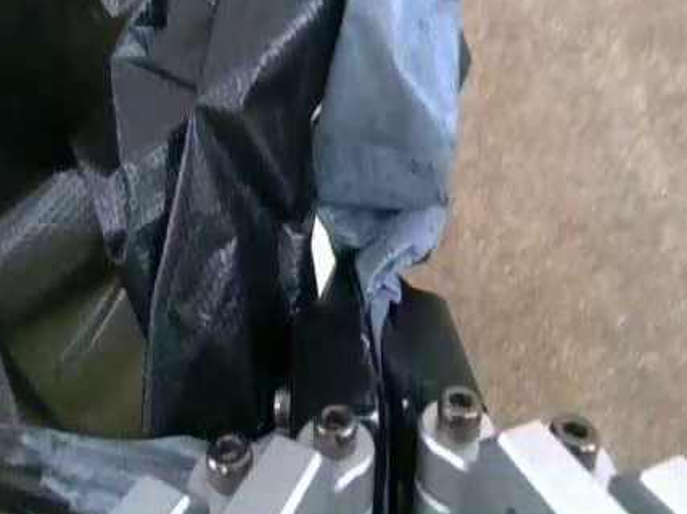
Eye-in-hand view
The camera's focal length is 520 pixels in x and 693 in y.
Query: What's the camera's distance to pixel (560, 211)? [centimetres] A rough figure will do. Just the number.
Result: 39
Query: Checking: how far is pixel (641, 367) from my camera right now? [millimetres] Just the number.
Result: 344
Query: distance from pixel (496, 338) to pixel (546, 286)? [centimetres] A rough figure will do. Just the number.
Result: 5
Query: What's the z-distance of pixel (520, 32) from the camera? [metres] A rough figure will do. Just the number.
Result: 0.44
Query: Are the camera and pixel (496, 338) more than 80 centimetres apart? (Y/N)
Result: N.
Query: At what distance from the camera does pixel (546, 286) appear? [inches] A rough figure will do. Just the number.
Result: 14
